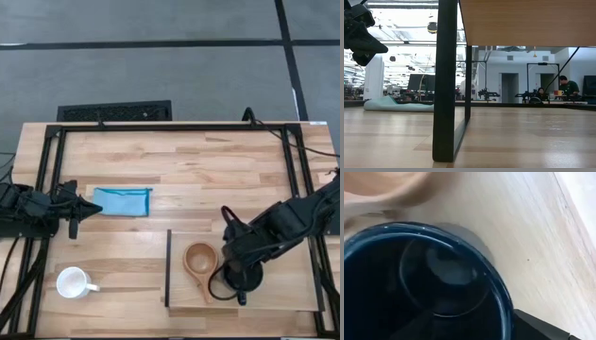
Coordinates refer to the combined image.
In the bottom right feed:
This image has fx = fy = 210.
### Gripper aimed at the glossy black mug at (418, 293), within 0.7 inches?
nope

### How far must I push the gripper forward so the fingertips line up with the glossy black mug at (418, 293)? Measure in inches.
2.6 inches

